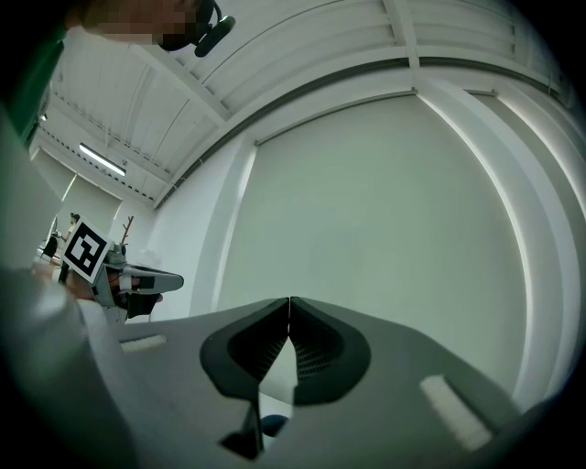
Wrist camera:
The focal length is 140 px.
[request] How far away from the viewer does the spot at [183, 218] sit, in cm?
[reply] 125 cm from the camera.
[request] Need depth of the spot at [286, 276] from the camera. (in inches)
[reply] It's roughly 25 in from the lens.
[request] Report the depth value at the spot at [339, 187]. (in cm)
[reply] Its depth is about 68 cm.
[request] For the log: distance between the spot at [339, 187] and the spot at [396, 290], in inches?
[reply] Around 21 in.
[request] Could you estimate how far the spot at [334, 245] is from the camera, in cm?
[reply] 58 cm from the camera.
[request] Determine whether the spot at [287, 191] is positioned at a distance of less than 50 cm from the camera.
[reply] Nope
